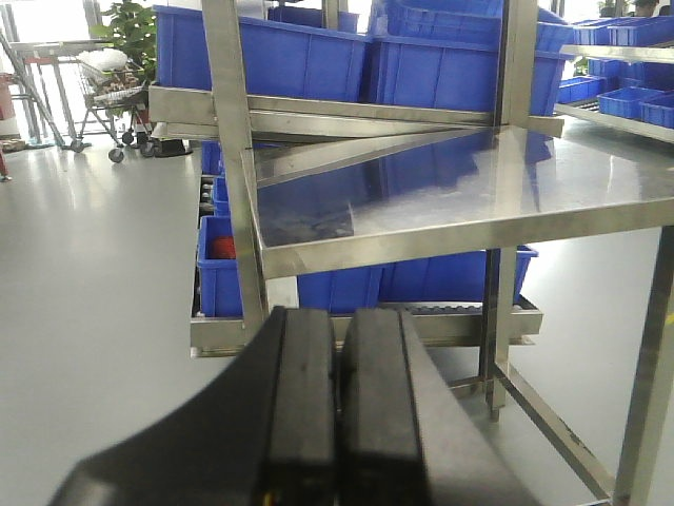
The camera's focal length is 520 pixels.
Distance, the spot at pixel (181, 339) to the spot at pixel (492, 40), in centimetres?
approx 128 centimeters
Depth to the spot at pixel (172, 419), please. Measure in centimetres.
Roughly 7 centimeters from the viewpoint.
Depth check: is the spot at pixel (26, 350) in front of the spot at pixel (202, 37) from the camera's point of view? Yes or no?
no
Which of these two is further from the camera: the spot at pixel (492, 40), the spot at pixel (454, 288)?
The spot at pixel (454, 288).
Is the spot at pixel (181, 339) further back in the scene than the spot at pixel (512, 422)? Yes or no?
yes
